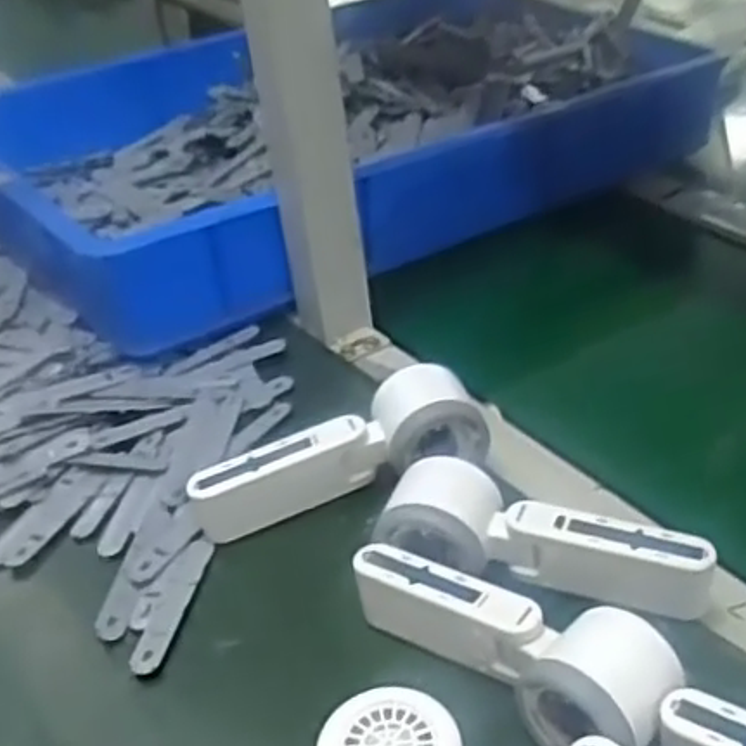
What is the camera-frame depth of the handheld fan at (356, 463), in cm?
58.8
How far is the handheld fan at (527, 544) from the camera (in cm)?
51.0
